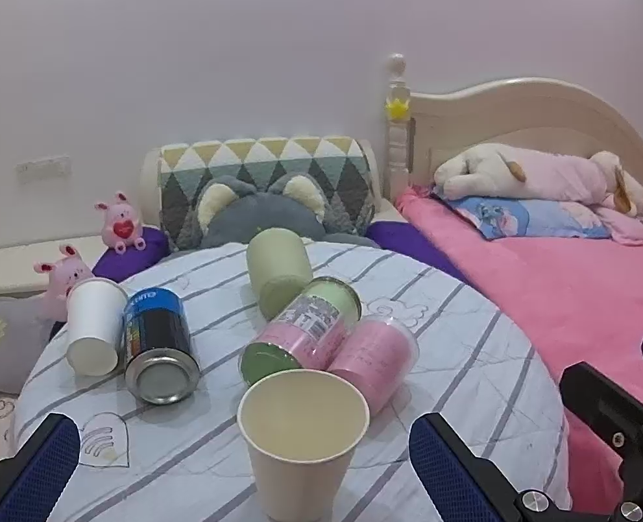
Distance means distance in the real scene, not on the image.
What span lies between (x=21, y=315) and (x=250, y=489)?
1010 mm

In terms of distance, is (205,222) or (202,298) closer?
(202,298)

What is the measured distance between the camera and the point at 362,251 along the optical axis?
0.620 metres

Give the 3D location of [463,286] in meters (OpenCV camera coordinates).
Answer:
(0.200, 0.031, 0.535)

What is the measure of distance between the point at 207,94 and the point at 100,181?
0.502 meters

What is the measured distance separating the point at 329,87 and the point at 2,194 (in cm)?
131.1

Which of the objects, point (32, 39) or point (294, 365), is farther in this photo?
point (32, 39)

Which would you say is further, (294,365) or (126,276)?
(126,276)

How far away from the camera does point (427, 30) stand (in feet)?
4.073

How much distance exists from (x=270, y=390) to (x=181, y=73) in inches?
49.49

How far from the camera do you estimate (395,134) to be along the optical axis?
4.455ft

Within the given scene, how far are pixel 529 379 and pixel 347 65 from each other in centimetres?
119.8

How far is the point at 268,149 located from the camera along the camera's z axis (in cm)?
124.1

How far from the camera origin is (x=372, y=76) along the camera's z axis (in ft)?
4.240

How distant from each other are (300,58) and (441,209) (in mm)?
687

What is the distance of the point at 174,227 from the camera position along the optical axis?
1152 mm

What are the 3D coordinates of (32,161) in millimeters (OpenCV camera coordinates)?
(-1051, -411, 1180)

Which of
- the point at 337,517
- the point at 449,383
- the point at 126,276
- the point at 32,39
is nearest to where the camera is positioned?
the point at 337,517

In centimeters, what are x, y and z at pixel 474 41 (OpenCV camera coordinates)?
(61.6, -82.8, 128.0)

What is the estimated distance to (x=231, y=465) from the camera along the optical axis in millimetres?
260

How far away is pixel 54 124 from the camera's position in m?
1.147

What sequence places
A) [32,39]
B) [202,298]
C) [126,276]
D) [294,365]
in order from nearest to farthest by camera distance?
1. [294,365]
2. [202,298]
3. [126,276]
4. [32,39]

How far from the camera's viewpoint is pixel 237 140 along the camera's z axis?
4.167ft
